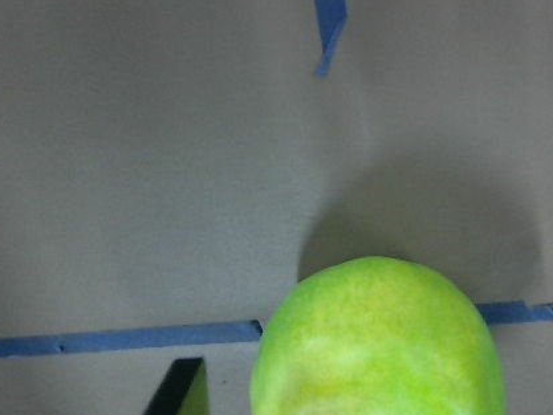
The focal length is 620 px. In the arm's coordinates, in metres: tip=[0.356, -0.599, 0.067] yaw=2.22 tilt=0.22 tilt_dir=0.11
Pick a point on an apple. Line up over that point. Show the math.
Apple: pixel (378, 367)
Spot straight below the gripper: (393, 322)
Offset right in the picture ≈ -0.003 m
Offset up in the picture ≈ -0.011 m
Picture right, in the arm's axes = (cos(yaw), sin(yaw)) = (cos(2.22), sin(2.22)) = (-0.605, 0.797)
Picture up, in the arm's axes = (-sin(yaw), cos(yaw)) = (-0.797, -0.605)
Move = offset right · picture right + offset up · picture up = -0.003 · (-0.605, 0.797) + (-0.011) · (-0.797, -0.605) = (0.011, 0.004) m
New position = tip + move = (0.356, -0.599) + (0.011, 0.004) = (0.367, -0.595) m
Length of the move = √(0.011² + 0.004²) = 0.012 m
Lined up to begin with (within 0.02 m)? 0.012 < 0.02, so yes
